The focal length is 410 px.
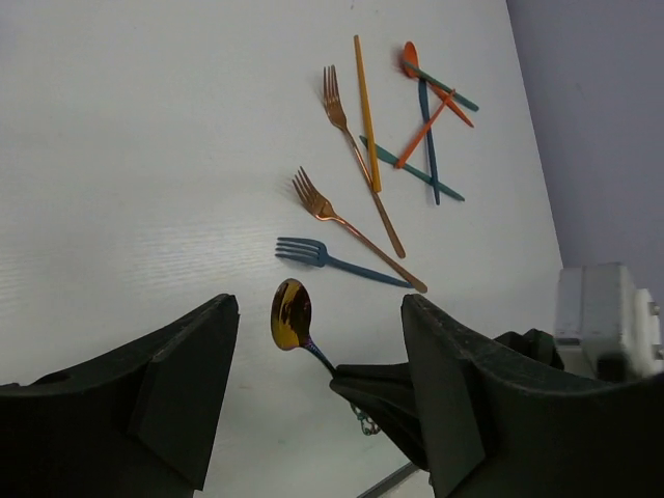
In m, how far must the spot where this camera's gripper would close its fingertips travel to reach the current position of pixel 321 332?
0.219

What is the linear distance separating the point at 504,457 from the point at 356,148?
38.9 cm

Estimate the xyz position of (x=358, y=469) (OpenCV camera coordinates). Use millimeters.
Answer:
(21, 194, 365)

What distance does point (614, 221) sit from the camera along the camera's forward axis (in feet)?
2.375

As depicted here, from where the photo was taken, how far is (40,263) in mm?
236

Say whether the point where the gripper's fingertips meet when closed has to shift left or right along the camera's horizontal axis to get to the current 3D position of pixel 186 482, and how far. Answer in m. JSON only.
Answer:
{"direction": "left", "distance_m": 0.031}

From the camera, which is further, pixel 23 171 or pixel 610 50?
pixel 610 50

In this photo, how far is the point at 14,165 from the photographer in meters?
0.236

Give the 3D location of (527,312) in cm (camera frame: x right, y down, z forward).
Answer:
(29.7, 8.9, 62.2)

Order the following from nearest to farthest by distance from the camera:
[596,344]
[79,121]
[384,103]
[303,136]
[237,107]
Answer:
[596,344]
[79,121]
[237,107]
[303,136]
[384,103]

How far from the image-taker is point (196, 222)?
0.303m

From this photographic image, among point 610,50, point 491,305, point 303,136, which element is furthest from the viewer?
point 610,50

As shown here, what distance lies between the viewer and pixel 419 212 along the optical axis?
48.4 cm

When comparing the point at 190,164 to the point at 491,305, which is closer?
the point at 190,164

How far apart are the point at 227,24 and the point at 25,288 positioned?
26.4 centimetres

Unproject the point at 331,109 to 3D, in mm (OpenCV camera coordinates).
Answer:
(-4, -148, 412)

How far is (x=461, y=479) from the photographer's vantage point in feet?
0.271

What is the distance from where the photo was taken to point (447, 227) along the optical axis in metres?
0.517

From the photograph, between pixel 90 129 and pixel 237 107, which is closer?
pixel 90 129

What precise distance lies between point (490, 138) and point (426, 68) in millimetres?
162

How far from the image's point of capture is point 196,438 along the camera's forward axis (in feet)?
0.350

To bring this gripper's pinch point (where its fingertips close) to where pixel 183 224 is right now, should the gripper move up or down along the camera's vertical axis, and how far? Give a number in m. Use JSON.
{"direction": "up", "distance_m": 0.038}

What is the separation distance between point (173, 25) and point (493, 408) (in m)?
0.359

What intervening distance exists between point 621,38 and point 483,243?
0.477 m

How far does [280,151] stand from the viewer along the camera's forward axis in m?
0.365

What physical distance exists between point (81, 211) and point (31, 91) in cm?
7.8

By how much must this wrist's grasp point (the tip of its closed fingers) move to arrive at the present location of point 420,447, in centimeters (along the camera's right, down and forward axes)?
(5.8, 10.1, 9.5)
